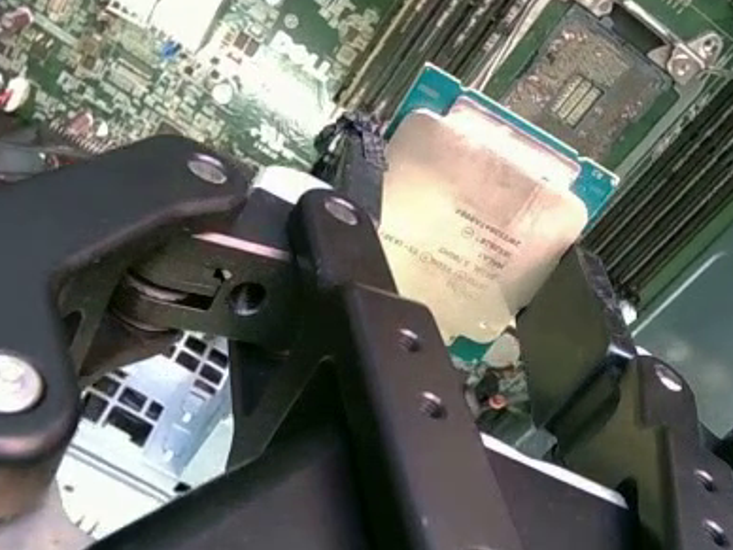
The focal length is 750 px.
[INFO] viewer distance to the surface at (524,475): 9.0 centimetres
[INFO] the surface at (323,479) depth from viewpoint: 7.5 centimetres
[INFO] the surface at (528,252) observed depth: 15.4 centimetres
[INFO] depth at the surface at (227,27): 30.3 centimetres
